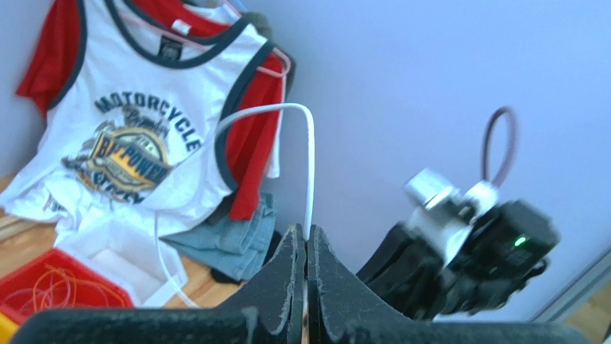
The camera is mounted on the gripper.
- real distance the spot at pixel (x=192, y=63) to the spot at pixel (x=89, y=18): 7.3 inches.
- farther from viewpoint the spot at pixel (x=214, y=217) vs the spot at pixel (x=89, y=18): The spot at pixel (x=214, y=217).
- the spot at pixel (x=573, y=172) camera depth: 26.1 inches.
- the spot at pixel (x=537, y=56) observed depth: 25.0 inches.
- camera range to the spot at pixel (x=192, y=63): 27.5 inches.
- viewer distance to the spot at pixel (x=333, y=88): 31.0 inches.
